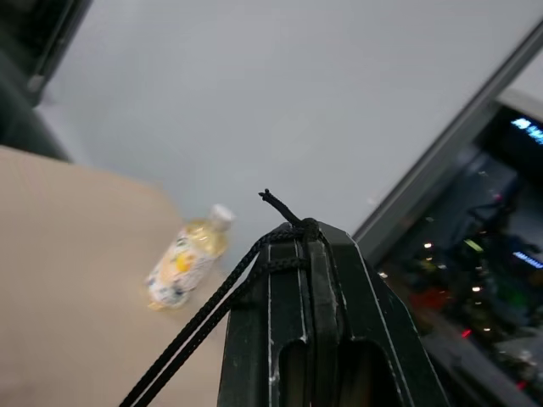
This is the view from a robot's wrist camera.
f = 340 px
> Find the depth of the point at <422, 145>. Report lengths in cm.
Approx. 60.7 cm.
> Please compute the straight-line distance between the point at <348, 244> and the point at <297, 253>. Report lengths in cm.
Approx. 1.3 cm.
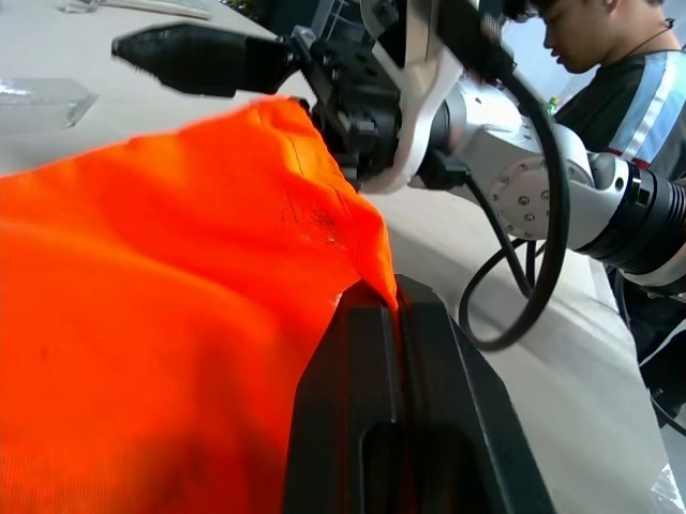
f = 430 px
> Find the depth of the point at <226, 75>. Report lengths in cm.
Approx. 17.7 cm.
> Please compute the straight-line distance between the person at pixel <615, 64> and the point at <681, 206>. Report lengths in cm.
Approx. 80.9 cm.
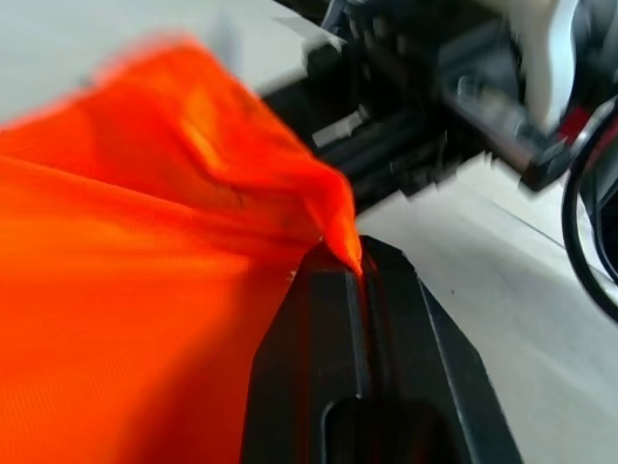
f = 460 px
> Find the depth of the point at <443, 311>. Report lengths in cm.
Approx. 7.0 cm.
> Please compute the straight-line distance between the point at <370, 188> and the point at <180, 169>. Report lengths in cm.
Approx. 4.9 cm.
